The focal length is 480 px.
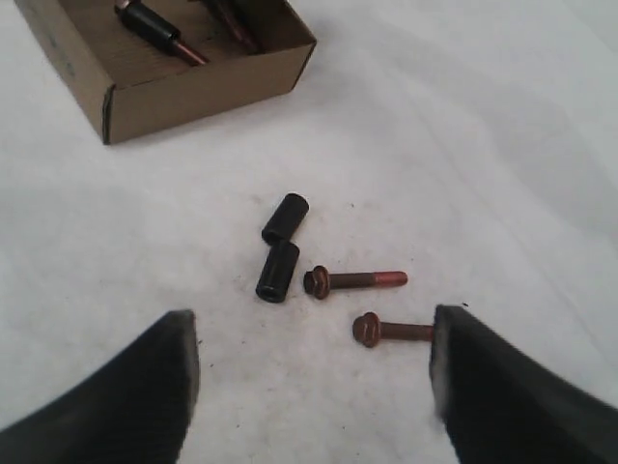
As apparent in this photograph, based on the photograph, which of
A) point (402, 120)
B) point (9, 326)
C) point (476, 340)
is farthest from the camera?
point (402, 120)

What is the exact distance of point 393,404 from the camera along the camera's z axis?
27.5 centimetres

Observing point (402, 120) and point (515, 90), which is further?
point (515, 90)

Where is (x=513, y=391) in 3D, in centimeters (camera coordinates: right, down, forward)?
(3.3, 3.0, 7.9)

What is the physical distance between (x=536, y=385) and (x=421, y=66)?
40.1 centimetres

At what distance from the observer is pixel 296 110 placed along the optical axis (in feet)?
1.170

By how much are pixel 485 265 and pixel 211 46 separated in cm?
25.8

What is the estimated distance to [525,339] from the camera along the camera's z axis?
1.099 feet

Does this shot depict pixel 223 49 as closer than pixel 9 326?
No

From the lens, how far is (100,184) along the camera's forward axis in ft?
0.889

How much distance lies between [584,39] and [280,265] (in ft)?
1.764

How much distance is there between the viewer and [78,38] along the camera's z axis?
24.9 centimetres

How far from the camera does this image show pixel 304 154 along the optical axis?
33.9 centimetres

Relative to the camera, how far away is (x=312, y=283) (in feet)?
0.920

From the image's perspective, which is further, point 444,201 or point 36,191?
point 444,201

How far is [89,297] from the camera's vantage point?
0.789 feet

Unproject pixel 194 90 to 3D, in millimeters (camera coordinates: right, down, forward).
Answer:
(-69, -73, 289)

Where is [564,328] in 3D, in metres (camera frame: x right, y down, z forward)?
(0.187, 0.086, 0.354)

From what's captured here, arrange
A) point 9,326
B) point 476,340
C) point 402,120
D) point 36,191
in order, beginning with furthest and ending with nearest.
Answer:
point 402,120, point 36,191, point 9,326, point 476,340

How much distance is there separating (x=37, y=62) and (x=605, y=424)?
0.329 meters

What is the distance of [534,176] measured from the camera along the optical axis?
1.396 feet

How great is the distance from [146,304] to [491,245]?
0.254m

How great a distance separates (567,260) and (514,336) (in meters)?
0.101
